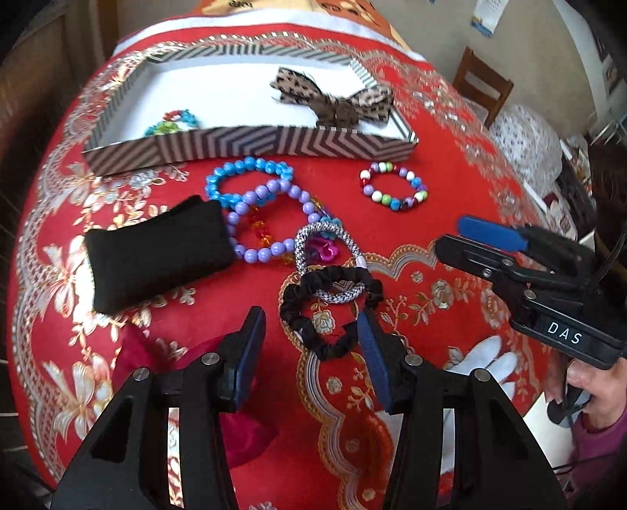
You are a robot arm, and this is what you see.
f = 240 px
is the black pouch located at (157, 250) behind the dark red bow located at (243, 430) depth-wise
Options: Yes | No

Yes

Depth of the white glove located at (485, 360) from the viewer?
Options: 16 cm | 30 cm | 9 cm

16 cm

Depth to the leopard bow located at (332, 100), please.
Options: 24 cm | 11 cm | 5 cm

24 cm

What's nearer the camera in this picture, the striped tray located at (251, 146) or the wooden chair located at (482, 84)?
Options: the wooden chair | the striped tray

the striped tray

